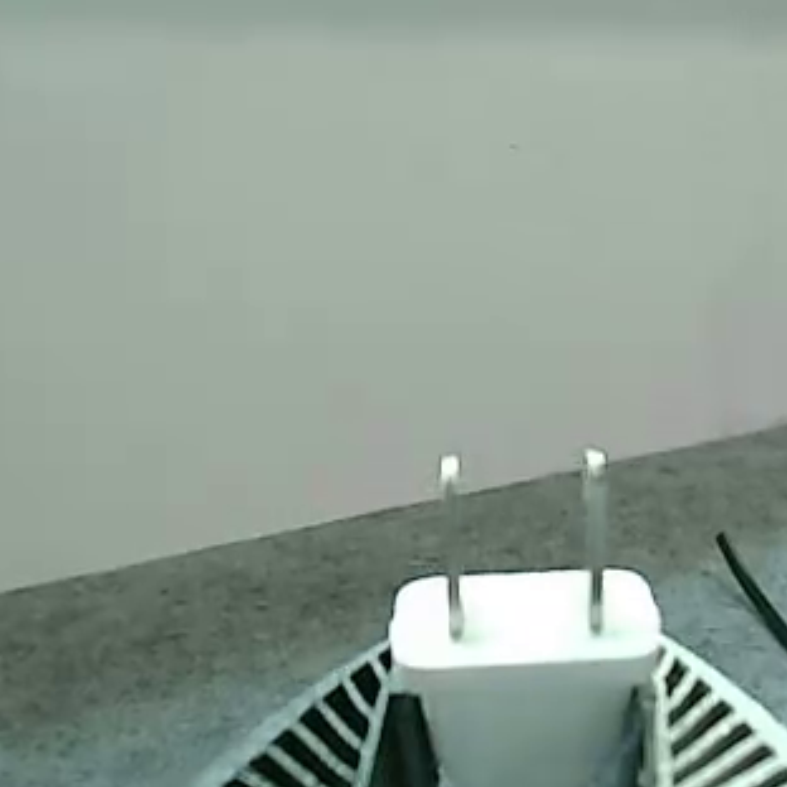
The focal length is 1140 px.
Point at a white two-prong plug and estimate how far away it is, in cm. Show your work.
Position in the image: (525, 667)
Edges: (388, 637), (625, 717)
Size in the image = √((625 − 388)² + (717 − 637)²) = 250 px
Actual size ≈ 2.5 cm
Depth = focal length × actual size ÷ size in the image = 1140 × 2.5 ÷ 250 = 11.4 cm
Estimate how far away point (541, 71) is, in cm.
46.6
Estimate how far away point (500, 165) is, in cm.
47.3
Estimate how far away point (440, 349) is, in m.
0.492
